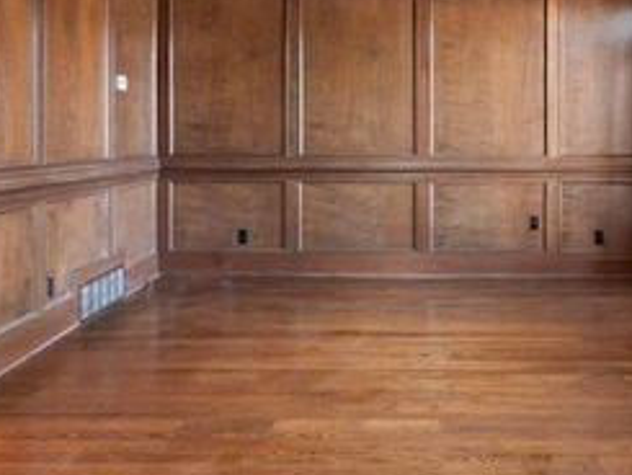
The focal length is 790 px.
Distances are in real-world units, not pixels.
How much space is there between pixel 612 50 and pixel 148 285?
12.7ft

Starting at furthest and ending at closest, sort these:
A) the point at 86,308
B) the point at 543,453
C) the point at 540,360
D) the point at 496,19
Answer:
1. the point at 496,19
2. the point at 86,308
3. the point at 540,360
4. the point at 543,453

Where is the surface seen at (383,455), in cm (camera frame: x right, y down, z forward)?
(23, 69, 271)

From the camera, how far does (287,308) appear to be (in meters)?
5.01

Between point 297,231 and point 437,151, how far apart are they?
122 cm

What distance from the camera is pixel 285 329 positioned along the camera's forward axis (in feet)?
14.7

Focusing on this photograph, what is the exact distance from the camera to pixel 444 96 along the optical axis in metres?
5.88

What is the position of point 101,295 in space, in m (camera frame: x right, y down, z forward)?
(-1.28, 0.32, 5.02)

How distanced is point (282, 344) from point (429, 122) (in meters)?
2.48

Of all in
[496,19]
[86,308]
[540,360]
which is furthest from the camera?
[496,19]

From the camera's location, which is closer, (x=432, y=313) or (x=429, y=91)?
(x=432, y=313)

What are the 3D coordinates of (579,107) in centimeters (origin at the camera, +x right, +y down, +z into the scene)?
(201, -100, 581)

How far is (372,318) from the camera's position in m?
4.70

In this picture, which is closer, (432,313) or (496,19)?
(432,313)

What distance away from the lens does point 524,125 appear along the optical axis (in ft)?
19.2

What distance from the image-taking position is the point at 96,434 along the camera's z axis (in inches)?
117

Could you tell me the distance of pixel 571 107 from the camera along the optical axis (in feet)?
19.1

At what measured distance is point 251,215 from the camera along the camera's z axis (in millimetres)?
6130

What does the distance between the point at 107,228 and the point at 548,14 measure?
11.5ft

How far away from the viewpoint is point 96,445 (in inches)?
113

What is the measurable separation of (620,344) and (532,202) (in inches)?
81.5

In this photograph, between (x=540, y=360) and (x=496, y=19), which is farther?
(x=496, y=19)

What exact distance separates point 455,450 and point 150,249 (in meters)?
3.77
